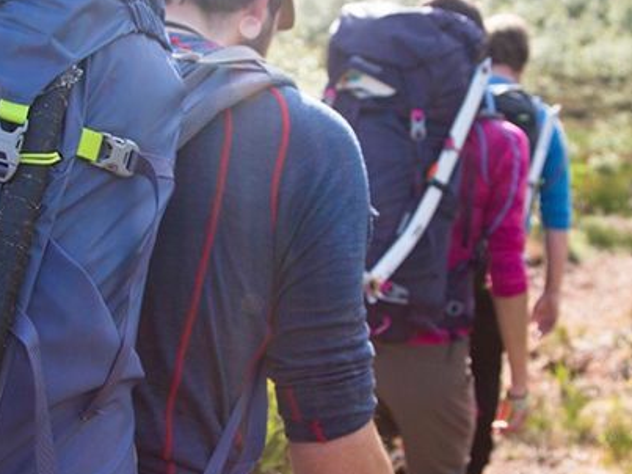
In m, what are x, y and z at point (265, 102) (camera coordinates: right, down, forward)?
(-0.08, -0.21, 1.47)

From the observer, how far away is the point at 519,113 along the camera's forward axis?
3.66 meters

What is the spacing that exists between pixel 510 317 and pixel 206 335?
6.93 ft

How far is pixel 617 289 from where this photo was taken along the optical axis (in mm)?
8556

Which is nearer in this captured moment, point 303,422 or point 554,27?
point 303,422

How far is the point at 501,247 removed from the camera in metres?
3.29

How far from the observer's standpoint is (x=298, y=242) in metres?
1.49

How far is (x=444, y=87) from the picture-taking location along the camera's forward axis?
284 cm

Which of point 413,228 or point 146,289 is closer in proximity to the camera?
point 146,289

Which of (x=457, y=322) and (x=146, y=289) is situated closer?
(x=146, y=289)

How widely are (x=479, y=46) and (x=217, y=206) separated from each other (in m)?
1.73

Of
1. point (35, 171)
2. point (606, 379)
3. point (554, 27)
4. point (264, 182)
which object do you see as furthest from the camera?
point (554, 27)

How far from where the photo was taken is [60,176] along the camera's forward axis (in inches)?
45.4

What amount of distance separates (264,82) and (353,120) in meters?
1.43

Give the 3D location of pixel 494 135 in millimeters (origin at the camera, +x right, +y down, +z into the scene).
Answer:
(575, -328, 3050)

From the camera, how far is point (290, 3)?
1918 millimetres

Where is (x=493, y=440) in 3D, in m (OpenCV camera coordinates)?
(0.88, 1.01, 4.66)

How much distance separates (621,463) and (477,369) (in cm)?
120

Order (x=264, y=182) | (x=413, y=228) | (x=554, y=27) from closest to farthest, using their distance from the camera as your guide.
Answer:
(x=264, y=182)
(x=413, y=228)
(x=554, y=27)

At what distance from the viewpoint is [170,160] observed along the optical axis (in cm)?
126

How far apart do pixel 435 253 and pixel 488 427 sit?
1.71 meters

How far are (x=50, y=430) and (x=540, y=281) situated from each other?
7.93 meters

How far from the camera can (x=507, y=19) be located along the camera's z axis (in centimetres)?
398
